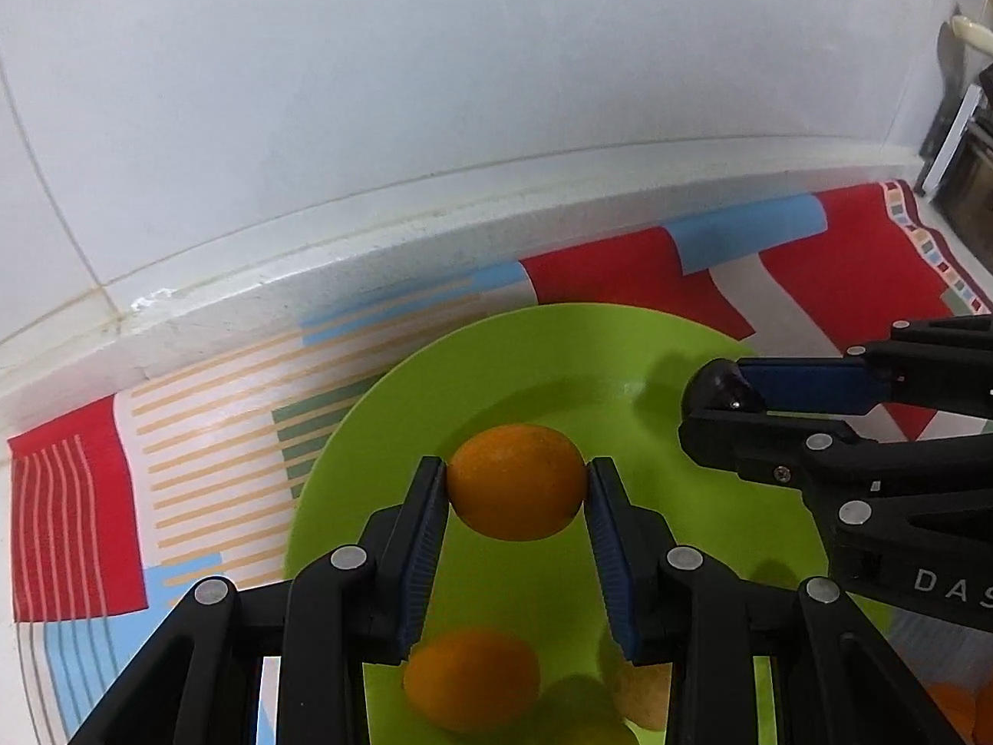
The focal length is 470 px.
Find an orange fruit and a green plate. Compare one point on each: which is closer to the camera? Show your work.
Orange fruit: pixel (519, 481), depth ≈ 10.3 cm
Green plate: pixel (604, 374), depth ≈ 18.7 cm
Compare the depths: 10.3 < 18.7
Closer to the camera: orange fruit
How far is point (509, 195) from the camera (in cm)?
20.6
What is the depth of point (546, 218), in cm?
21.3
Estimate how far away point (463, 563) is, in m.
0.145
